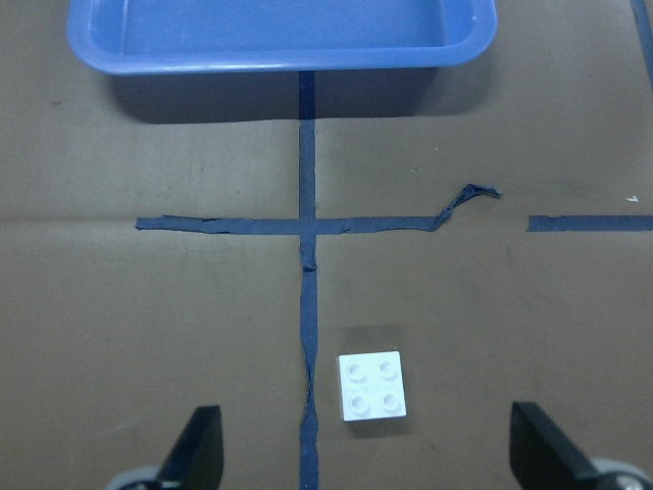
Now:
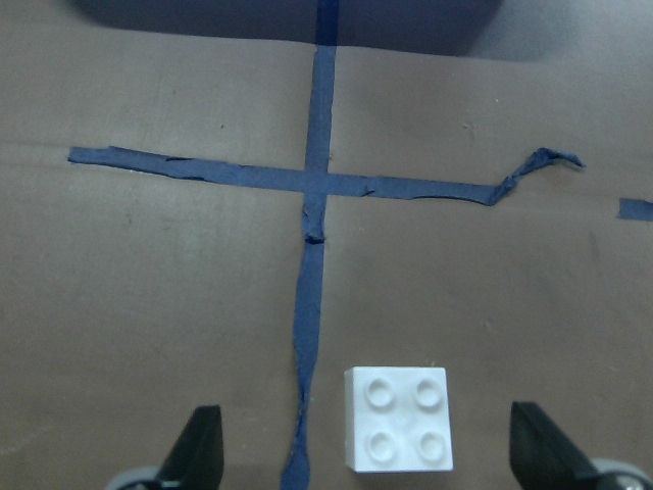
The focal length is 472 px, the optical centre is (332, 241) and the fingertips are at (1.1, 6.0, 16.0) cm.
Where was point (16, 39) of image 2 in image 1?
[86, 141]
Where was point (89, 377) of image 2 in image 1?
[170, 375]
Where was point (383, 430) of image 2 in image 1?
[359, 394]
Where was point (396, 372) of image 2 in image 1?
[366, 357]
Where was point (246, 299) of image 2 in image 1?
[266, 314]
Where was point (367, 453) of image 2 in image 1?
[351, 409]
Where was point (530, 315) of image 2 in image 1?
[462, 309]
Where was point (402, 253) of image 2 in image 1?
[371, 272]
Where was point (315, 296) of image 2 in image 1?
[313, 308]
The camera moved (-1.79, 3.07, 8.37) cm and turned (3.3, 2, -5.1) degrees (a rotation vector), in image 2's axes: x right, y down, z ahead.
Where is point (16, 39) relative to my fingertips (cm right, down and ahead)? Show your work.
Match in image 1: (86, 141)
Lens distortion: small
Corrected for the turn = (86, 141) rotated by (-3.3, -2, 5.1) degrees = (77, 145)
Shift in y = 145 - 39 = 106 px
Pixels from centre = 145 - 241 = -96 px
Depth = (focal length × move down - pixels from centre × move ahead) / shift = (472 × 3.07 - (-96) × 8.37) / 106 = (1449.04 - (-803.52)) / 106 = 2252.56 / 106 = 21.3 cm
Right of the camera ≈ -14.4 cm
Down from the camera ≈ -9.2 cm
From the fingertips = (right, down, depth) - fingertips = (-14.4, -9.2, 21.3) - (1.1, 6.0, 16.0) = (-15.5, -15.2, 5.3) cm
If I closed now, would that point be between the fingertips? no
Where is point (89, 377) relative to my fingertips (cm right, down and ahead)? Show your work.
Match in image 1: (170, 375)
Lens distortion: small
Corrected for the turn = (170, 375) rotated by (-3.3, -2, 5.1) degrees = (135, 391)
Shift in x = 135 - 89 = 46 px
Pixels from centre = 135 - 332 = -197 px
Depth = (focal length × move right - pixels from centre × move ahead) / shift = (472 × (-1.79) - (-197) × 8.37) / 46 = (-844.88 - (-1648.89)) / 46 = 804.01 / 46 = 17.5 cm
Right of the camera = (x - centre x) × depth / focal length = (89 - 332) × 17.5 / 472 = -9.0 cm
Down from the camera = (y - centre y) × depth / focal length = (377 - 241) × 17.5 / 472 = 5.0 cm
From the fingertips = (right, down, depth) - fingertips = (-9.0, 5.0, 17.5) - (1.1, 6.0, 16.0) = (-10.1, -1.0, 1.5) cm
If I closed now, would that point be between the fingertips? no
